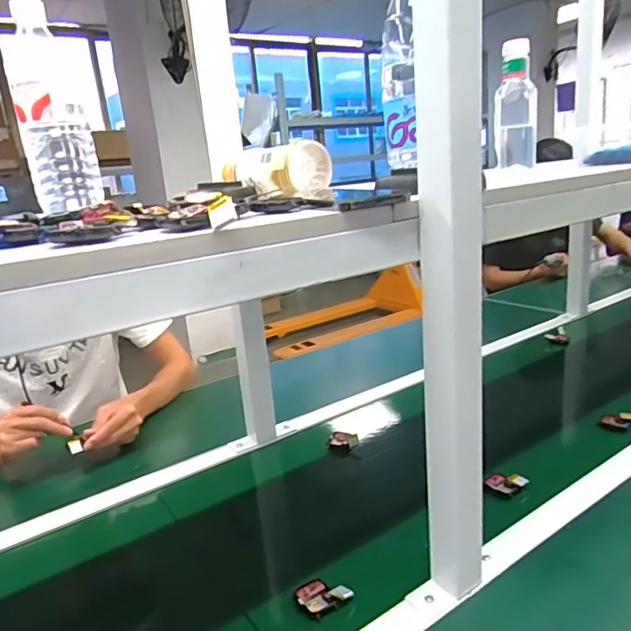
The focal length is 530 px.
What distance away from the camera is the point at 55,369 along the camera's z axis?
41.05 inches

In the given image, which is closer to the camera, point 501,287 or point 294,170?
point 294,170

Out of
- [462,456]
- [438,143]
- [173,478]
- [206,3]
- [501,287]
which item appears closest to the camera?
[438,143]

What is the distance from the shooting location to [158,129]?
250.6 centimetres

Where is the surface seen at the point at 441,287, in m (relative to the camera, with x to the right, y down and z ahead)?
(0.113, -0.025, 0.475)

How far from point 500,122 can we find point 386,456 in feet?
3.014

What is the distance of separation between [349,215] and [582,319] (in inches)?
43.46

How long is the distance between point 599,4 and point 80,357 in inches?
52.15

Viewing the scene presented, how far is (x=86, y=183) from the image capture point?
583mm

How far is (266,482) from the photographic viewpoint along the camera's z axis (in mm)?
932

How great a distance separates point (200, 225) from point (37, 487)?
746mm

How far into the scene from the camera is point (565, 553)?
0.600m

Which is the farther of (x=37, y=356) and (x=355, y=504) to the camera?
(x=355, y=504)

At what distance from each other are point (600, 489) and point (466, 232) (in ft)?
1.416

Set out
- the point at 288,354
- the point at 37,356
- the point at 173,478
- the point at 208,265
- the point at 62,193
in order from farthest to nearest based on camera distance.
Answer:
the point at 288,354 → the point at 37,356 → the point at 173,478 → the point at 62,193 → the point at 208,265

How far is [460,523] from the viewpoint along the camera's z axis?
535mm

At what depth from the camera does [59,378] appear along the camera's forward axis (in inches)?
41.57

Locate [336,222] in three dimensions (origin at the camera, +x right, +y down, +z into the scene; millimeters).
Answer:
(17, -75, 429)

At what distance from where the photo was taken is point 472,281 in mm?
477

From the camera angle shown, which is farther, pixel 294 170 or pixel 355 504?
pixel 355 504

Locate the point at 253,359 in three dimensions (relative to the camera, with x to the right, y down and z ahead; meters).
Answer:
(-0.100, 0.071, 0.858)

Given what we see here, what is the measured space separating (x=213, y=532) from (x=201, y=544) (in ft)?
0.101

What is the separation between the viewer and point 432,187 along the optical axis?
1.505ft
